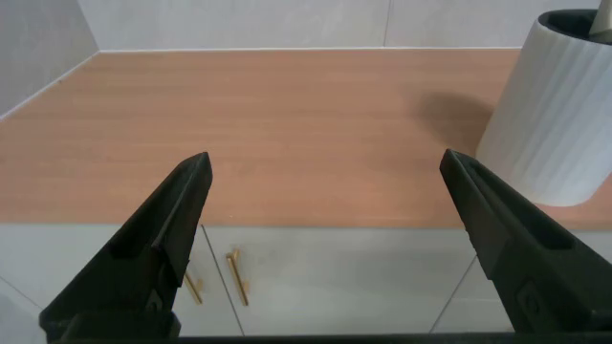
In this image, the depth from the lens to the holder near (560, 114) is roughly 12.7 in.
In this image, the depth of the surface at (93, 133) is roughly 21.7 in.
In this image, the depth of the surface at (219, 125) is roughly 21.9 in.
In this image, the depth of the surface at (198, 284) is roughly 20.4 in.
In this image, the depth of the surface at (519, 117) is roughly 14.2 in.
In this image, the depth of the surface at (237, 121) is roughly 22.2 in.
